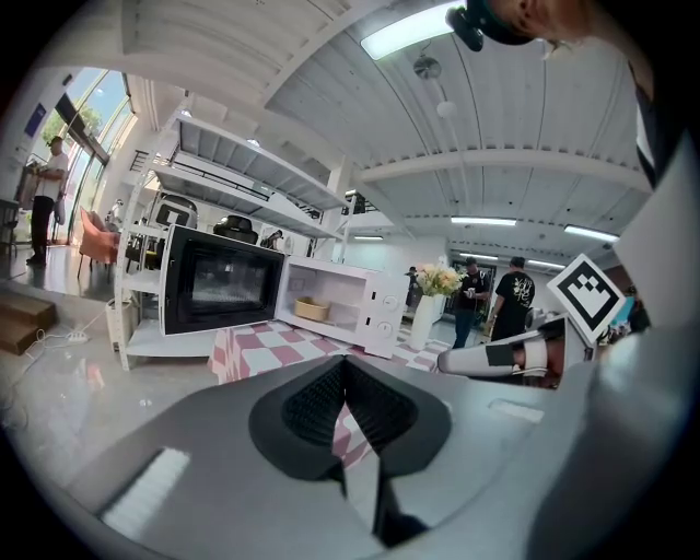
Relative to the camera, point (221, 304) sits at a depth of 0.38m.
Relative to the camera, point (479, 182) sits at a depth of 1.99m.
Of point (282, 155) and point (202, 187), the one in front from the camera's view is point (202, 187).
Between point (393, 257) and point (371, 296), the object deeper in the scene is point (393, 257).
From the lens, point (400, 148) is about 1.92m away.
